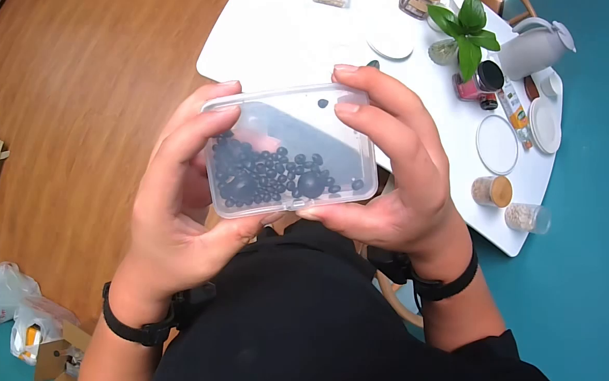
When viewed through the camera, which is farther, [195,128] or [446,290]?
[446,290]

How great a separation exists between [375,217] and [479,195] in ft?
2.701

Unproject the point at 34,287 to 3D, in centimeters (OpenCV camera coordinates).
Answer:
(-158.9, 51.1, 131.0)

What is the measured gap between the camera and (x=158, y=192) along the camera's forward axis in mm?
168

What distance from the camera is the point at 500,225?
91.0 cm

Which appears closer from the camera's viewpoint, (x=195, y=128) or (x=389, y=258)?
(x=195, y=128)

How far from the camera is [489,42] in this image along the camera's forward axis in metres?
0.686

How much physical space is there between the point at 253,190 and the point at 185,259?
0.063 meters

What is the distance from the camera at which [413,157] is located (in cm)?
16.7

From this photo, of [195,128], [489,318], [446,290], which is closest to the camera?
[195,128]

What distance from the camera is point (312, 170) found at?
21.2 centimetres

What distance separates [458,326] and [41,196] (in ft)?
6.557

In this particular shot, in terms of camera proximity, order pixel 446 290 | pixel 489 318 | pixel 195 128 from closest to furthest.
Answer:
1. pixel 195 128
2. pixel 446 290
3. pixel 489 318

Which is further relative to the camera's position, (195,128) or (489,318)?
(489,318)

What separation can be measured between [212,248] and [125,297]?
102mm

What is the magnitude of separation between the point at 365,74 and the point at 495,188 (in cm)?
79.8

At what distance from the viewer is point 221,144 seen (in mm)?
203

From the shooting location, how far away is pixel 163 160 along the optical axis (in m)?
0.163

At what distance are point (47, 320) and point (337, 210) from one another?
1684 millimetres

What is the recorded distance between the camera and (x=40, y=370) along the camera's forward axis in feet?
3.130

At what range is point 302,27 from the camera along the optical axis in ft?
2.651

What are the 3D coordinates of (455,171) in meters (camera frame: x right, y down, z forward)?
(0.451, -0.069, 0.873)

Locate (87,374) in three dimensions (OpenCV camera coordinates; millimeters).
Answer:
(-241, 199, 248)
